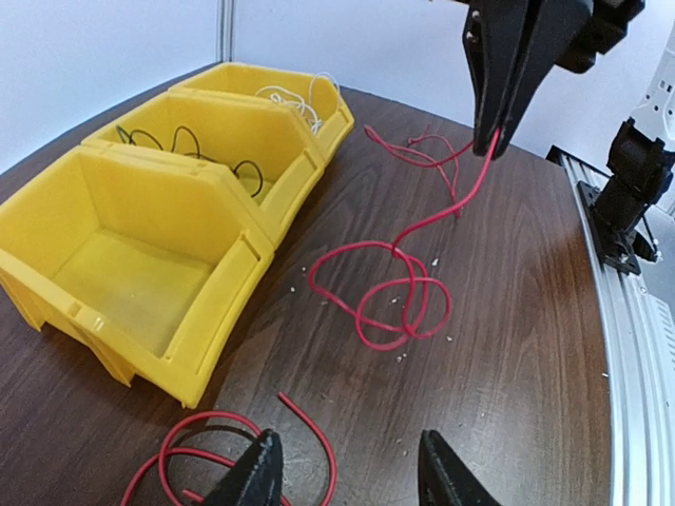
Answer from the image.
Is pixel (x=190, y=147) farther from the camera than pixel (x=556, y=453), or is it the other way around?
pixel (x=190, y=147)
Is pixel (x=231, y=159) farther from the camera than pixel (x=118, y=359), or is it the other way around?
pixel (x=231, y=159)
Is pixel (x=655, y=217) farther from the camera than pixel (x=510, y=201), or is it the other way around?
pixel (x=655, y=217)
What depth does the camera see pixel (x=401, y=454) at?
7.2in
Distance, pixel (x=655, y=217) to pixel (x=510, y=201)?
14.1in
